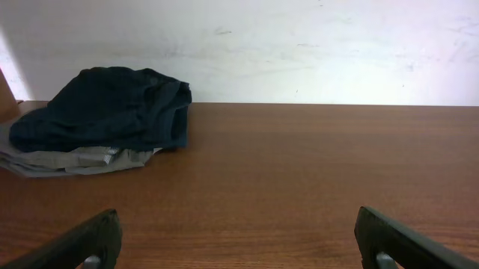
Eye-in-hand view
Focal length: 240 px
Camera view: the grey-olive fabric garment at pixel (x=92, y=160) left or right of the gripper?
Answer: To line up with the grey-olive fabric garment at pixel (x=92, y=160), the gripper must shift left.
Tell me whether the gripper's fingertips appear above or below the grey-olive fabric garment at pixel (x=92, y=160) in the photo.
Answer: The gripper's fingertips appear below the grey-olive fabric garment at pixel (x=92, y=160) in the photo.
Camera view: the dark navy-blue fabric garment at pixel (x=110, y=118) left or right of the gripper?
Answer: To line up with the dark navy-blue fabric garment at pixel (x=110, y=118), the gripper must shift left.
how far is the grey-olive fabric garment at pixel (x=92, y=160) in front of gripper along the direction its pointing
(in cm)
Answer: To be level with the grey-olive fabric garment at pixel (x=92, y=160), the gripper must still advance 23.4cm.
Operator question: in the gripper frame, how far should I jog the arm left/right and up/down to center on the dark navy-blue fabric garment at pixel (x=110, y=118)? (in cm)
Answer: The sideways and vertical offset from the gripper's axis to the dark navy-blue fabric garment at pixel (x=110, y=118) is 19.7cm left and 6.6cm down.
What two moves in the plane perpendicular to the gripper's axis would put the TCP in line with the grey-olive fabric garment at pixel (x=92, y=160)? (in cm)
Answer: To center the grey-olive fabric garment at pixel (x=92, y=160) on the tool axis, the gripper moves 22.0cm left and 11.9cm down.
